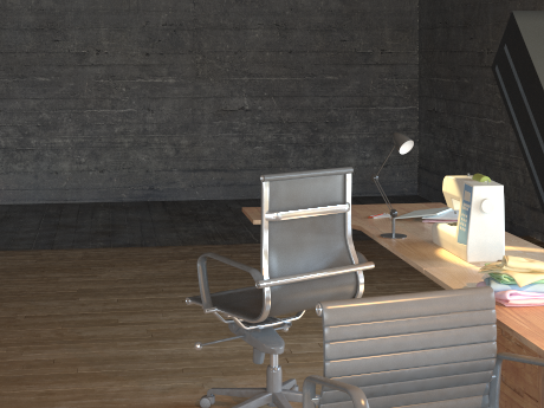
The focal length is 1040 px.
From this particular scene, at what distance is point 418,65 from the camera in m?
11.1

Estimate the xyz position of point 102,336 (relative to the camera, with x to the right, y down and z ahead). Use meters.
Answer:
(-0.87, 0.67, 5.48)

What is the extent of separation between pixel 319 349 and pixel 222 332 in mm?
576

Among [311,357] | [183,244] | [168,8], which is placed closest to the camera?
[311,357]

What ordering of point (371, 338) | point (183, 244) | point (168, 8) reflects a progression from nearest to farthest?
1. point (371, 338)
2. point (183, 244)
3. point (168, 8)

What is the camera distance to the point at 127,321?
5784mm

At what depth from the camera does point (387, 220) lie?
14.9 ft

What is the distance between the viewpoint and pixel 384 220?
14.9 ft

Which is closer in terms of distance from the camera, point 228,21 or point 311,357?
point 311,357

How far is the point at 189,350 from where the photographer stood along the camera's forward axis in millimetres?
5234

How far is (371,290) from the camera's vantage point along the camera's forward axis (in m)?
6.52

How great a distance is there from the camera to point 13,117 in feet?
34.6

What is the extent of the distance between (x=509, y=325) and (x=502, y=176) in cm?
625

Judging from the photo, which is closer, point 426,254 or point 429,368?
point 429,368

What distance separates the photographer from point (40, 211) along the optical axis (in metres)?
10.2

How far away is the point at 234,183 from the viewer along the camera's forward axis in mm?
10991

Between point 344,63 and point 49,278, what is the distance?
5.10 meters

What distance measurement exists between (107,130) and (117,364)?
5973 millimetres

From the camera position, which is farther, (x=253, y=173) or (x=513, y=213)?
(x=253, y=173)

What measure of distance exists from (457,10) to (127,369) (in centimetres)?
604

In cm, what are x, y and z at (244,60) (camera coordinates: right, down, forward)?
(-29, -149, 1082)

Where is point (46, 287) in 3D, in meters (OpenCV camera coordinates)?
(-1.40, 0.51, 6.57)

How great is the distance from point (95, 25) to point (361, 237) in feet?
12.2
